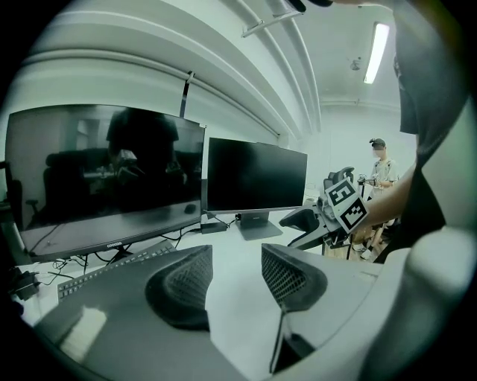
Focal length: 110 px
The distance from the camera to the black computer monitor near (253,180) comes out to 50.2 cm.
